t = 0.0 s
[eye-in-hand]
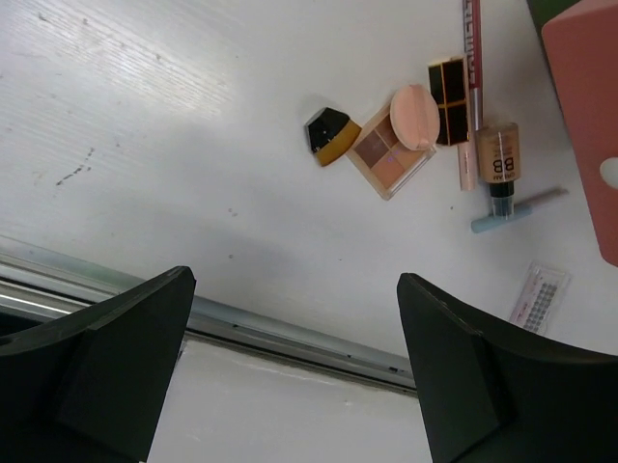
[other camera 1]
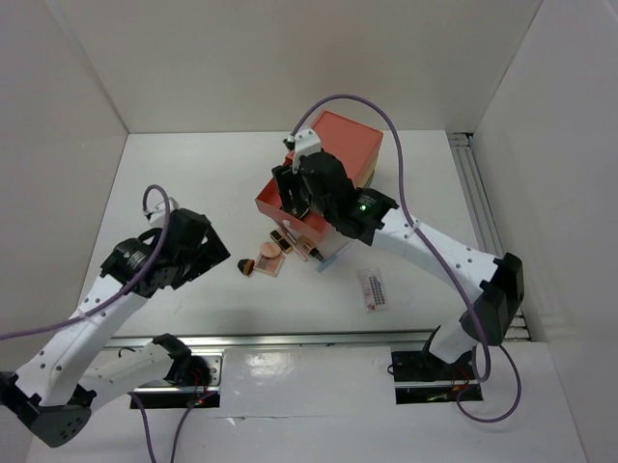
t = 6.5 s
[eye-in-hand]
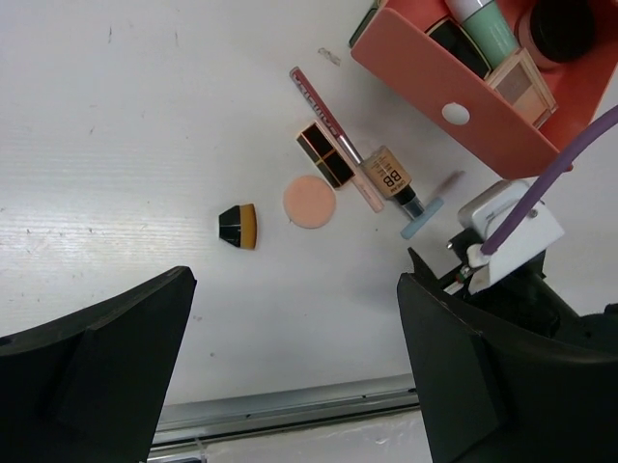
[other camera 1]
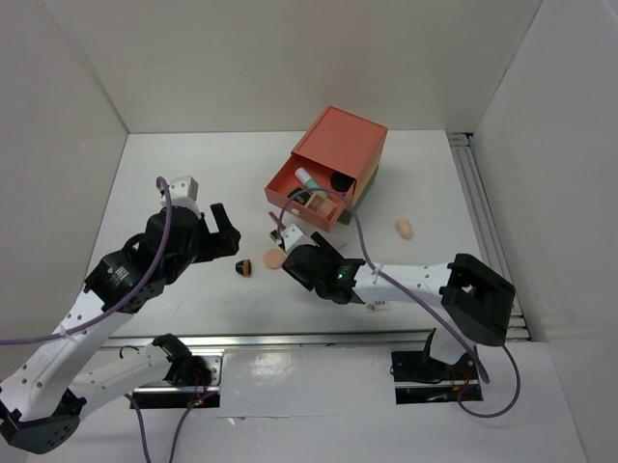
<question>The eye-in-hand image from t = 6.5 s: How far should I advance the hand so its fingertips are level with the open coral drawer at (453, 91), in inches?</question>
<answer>6.9 inches.</answer>
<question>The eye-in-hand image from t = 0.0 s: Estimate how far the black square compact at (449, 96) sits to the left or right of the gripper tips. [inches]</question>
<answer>Right 5.1 inches.</answer>
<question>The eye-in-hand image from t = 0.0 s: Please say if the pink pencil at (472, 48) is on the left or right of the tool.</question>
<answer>Right.</answer>
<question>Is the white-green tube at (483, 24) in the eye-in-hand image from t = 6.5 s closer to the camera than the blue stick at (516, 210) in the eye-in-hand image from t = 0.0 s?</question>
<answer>Yep.</answer>
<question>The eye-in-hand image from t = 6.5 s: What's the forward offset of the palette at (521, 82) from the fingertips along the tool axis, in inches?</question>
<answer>8.2 inches.</answer>
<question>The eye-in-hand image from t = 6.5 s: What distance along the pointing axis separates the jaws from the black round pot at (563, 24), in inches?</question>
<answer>10.4 inches.</answer>
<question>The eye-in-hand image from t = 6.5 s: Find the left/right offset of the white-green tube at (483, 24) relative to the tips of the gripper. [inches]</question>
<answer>Right 5.7 inches.</answer>
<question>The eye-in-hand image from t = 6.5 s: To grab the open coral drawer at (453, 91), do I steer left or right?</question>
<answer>Right.</answer>
